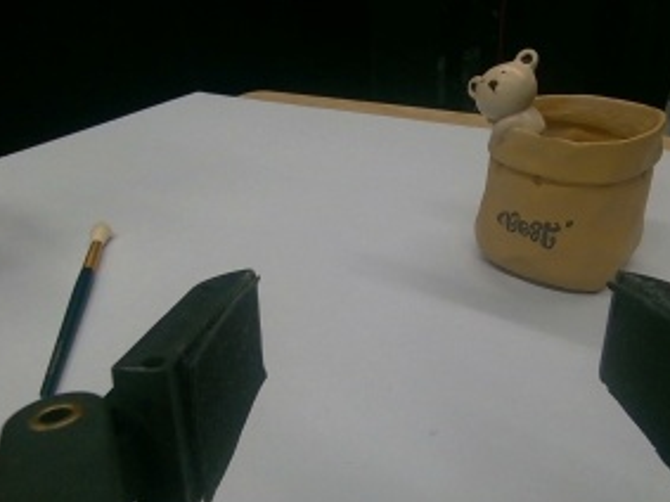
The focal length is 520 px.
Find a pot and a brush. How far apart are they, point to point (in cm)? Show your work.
Pot: pixel (567, 188), depth ≈ 22.5 cm
Brush: pixel (74, 311), depth ≈ 27.2 cm
Offset across the image ≈ 25.1 cm
Depth offset = 27.2 - 22.5 = 4.7 cm
Straight-line distance = sqrt(offset across the image^2 + depth offset^2) = sqrt(25.1^2 + 4.7^2) = 25.5 cm
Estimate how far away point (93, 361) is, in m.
0.243
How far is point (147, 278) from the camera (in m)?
0.303
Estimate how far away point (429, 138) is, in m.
0.466
